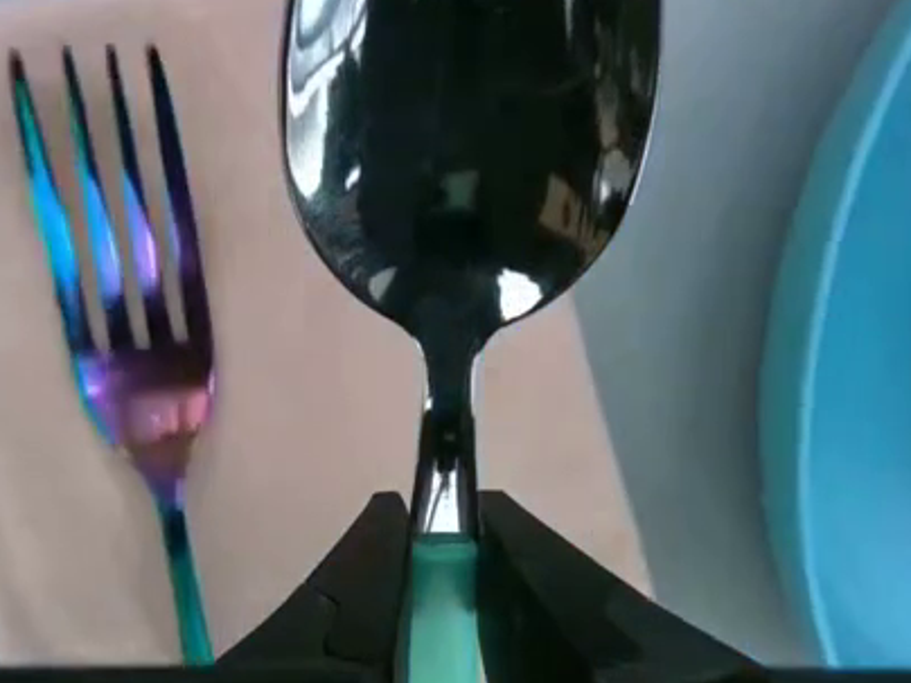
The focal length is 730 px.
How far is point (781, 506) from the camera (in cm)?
14.5
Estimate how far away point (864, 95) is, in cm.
13.4
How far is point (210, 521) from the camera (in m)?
0.132
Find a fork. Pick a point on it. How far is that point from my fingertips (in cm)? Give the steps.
Where the fingertips would meet: pixel (449, 529), depth ≈ 11.0 cm
Fork: pixel (143, 379), depth ≈ 12.4 cm
Ahead = object depth − fingertip depth = 12.4 − 11.0 = 1.4 cm
Right of the fingertips ≈ -5.1 cm
Down from the fingertips ≈ -2.3 cm
Distance = √(ahead² + right² + down²) = √(1.4² + (-5.1)² + (-2.3)²) = 5.8 cm
